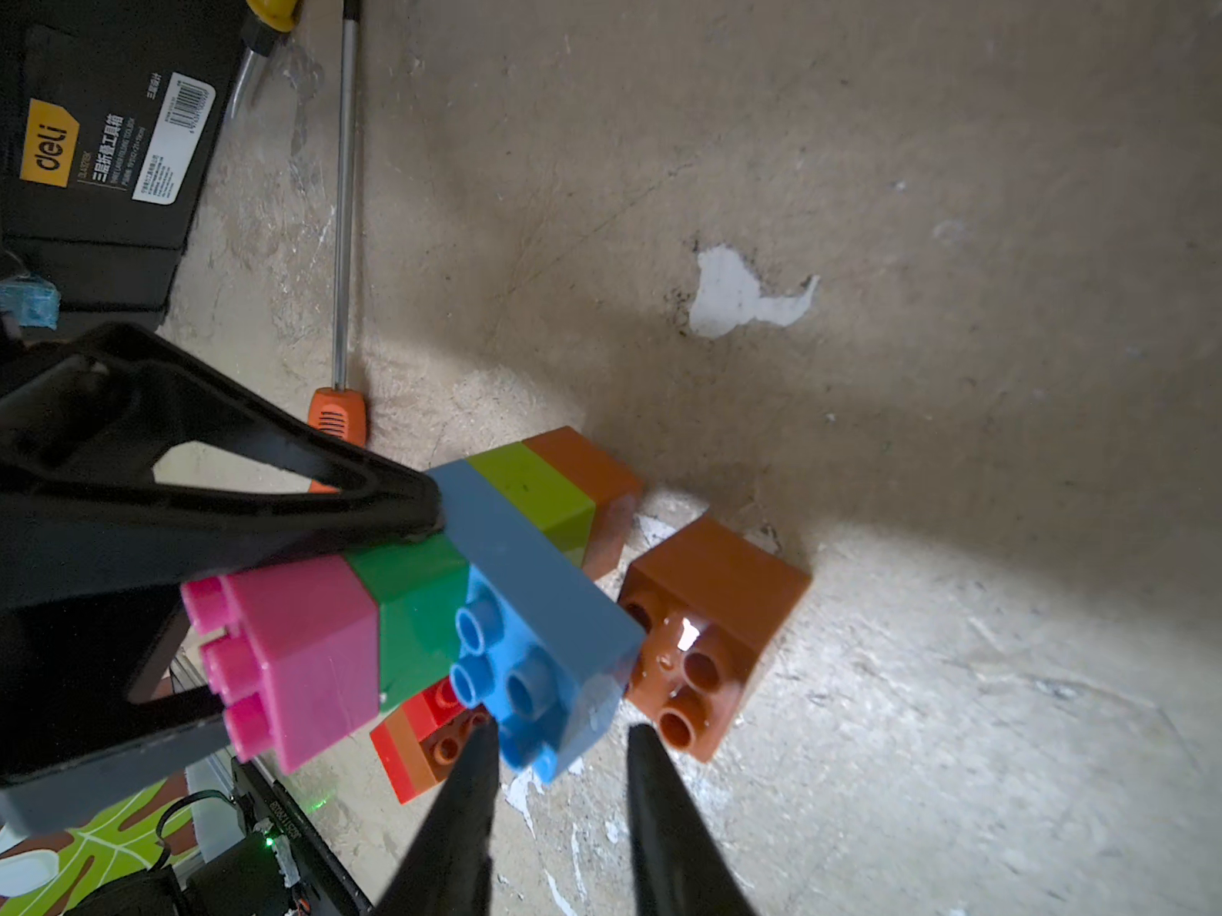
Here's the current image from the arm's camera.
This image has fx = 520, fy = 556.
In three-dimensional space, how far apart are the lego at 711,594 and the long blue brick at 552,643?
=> Best guess: 1.5 inches.
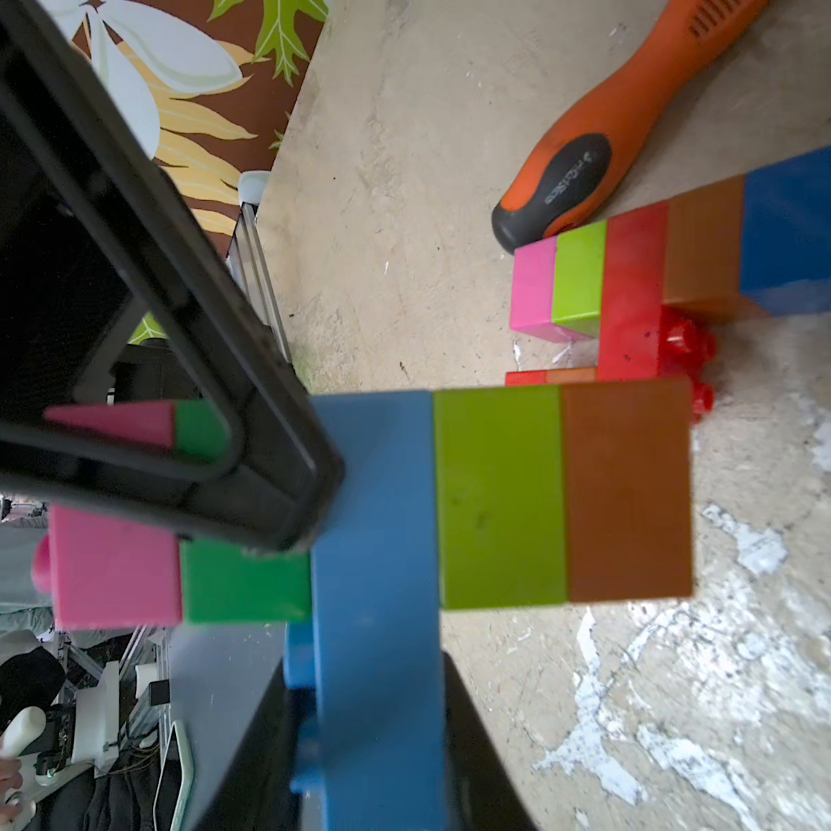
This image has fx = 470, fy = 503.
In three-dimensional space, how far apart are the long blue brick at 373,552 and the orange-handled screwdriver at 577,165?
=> Best guess: 6.7 inches.
